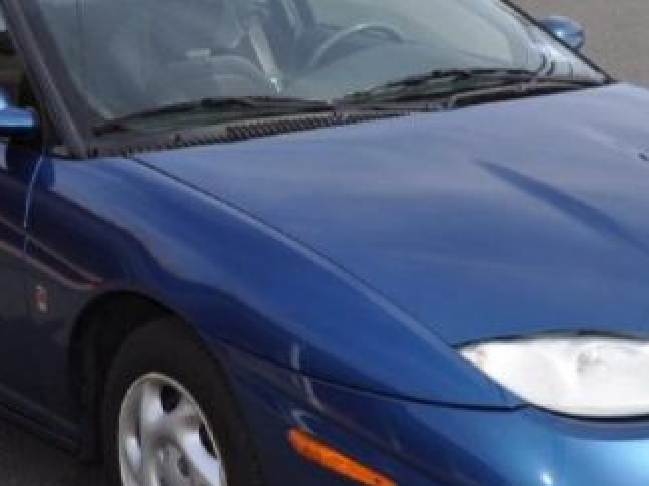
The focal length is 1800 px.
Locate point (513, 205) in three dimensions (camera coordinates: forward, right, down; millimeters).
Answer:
(3925, 412, -81)

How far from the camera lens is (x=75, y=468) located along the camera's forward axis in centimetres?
485

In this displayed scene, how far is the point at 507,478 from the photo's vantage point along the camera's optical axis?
3.30 meters

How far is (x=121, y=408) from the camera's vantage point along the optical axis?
401 cm

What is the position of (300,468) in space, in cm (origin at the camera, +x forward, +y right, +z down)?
(351, -5, 44)

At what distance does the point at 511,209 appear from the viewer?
12.8 ft

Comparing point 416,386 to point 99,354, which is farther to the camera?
point 99,354

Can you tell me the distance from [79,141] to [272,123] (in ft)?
1.55

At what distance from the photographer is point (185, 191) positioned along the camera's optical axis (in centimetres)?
398

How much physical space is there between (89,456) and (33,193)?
640 millimetres

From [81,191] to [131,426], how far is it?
56cm

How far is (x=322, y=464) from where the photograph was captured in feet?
11.4

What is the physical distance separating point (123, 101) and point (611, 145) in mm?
1199

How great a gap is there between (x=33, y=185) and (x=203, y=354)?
2.67 feet

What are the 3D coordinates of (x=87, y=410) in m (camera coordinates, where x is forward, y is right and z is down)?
(4.22, -0.56, 0.39)

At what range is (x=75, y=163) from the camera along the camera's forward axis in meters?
4.25

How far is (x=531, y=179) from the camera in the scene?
408 cm

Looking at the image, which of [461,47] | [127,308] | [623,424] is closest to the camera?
[623,424]

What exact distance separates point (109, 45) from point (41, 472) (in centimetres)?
118

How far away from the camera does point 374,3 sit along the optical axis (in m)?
5.09

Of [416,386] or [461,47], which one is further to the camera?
[461,47]

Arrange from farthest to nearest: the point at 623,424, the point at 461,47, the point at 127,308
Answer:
the point at 461,47, the point at 127,308, the point at 623,424

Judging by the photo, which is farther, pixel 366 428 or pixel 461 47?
pixel 461 47
